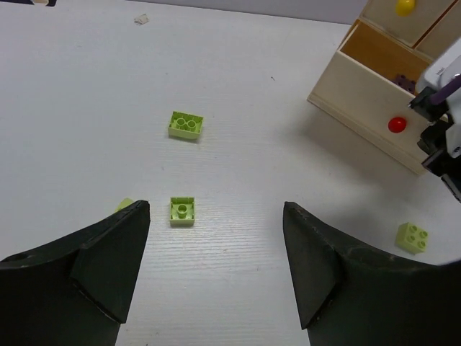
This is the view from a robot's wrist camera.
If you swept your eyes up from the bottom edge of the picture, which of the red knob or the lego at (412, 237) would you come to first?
The lego.
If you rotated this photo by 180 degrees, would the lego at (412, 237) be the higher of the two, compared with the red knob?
Yes.
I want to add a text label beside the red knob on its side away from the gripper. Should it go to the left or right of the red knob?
Right.
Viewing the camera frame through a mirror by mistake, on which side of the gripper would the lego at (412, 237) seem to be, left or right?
Left.
